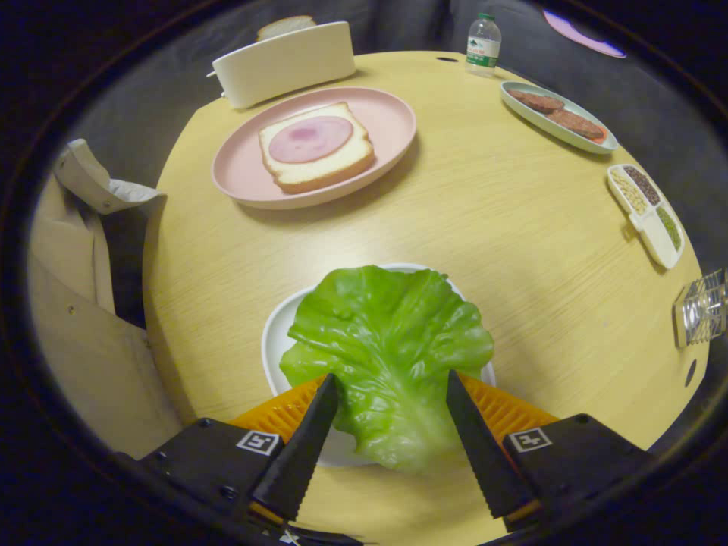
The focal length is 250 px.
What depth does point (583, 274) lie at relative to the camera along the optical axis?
0.156m

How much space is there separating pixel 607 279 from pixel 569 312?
0.066m

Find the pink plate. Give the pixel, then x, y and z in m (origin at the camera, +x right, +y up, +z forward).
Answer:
(393, 124), at (0.024, 0.179, 0.216)

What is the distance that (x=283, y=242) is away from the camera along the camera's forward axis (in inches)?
7.82

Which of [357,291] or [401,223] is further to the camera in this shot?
[401,223]

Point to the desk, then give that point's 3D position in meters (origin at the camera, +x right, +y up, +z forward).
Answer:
(514, 220), at (0.129, 0.055, 0.184)

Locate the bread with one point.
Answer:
(324, 173)

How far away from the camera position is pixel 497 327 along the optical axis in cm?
15.6

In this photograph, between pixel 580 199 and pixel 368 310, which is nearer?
pixel 368 310

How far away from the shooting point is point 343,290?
0.476 ft

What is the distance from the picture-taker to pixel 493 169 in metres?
0.206

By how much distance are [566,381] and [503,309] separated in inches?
3.66

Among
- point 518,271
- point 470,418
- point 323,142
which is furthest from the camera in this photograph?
point 323,142

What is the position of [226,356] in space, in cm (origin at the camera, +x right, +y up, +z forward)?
(-11.6, -7.5, 17.1)

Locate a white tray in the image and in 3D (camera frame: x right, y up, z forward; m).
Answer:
[274,333], at (-0.065, -0.048, 0.165)

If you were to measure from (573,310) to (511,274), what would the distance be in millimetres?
69

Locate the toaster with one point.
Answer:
[283, 64]

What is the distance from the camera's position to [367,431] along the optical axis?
0.115 m

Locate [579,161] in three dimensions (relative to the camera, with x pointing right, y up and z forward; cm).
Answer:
(26.1, 16.9, 19.0)

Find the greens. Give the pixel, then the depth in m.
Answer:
(387, 341), 0.132 m

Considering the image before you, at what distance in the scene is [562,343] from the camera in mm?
141

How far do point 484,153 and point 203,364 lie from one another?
1.189 ft

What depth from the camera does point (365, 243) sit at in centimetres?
19.1
